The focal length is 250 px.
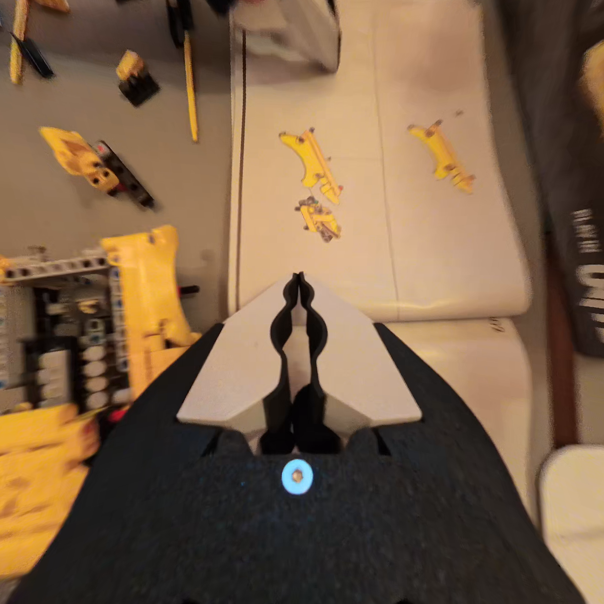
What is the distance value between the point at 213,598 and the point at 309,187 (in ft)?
0.617

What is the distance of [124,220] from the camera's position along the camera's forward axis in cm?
18.2

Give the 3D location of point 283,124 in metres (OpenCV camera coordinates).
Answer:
(-0.014, -0.132, 0.188)

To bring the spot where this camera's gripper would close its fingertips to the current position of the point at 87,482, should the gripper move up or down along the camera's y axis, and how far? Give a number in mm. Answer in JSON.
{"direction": "down", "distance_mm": 53}

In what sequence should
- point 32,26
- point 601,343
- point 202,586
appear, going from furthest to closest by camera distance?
point 32,26 → point 601,343 → point 202,586

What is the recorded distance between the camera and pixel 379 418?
0.210 ft

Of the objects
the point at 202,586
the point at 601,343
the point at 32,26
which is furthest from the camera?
the point at 32,26

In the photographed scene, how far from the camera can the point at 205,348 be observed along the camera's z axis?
0.278ft

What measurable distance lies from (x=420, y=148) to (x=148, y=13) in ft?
0.775

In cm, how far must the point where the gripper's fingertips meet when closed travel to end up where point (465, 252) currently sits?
11.3

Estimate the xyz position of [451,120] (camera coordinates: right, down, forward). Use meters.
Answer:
(0.115, -0.139, 0.195)

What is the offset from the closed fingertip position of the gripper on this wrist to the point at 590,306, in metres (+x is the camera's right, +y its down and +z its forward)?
(0.196, 0.018, 0.020)

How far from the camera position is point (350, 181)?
18.1cm

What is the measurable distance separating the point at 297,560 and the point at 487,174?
0.240 metres

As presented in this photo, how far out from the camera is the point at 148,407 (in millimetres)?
67

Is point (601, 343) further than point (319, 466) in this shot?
Yes

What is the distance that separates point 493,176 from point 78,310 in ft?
0.961

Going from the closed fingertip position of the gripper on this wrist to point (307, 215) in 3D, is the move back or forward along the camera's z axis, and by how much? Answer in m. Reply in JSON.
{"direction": "forward", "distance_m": 0.020}

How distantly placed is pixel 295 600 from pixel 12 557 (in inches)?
5.68

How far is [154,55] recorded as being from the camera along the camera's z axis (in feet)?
0.638

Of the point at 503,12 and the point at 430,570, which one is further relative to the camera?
the point at 503,12

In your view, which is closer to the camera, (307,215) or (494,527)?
(494,527)

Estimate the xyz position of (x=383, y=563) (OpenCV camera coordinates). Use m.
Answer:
(0.013, 0.041, 0.040)

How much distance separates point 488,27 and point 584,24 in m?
0.078

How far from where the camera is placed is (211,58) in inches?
7.72

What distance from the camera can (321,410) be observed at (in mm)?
72

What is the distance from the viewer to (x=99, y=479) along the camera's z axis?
0.173 feet
